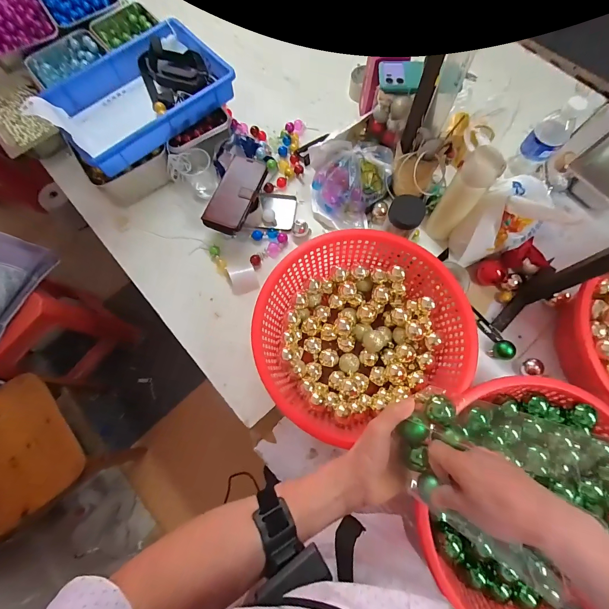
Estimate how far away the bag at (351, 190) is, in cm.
72.5
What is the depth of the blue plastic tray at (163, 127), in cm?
72.5
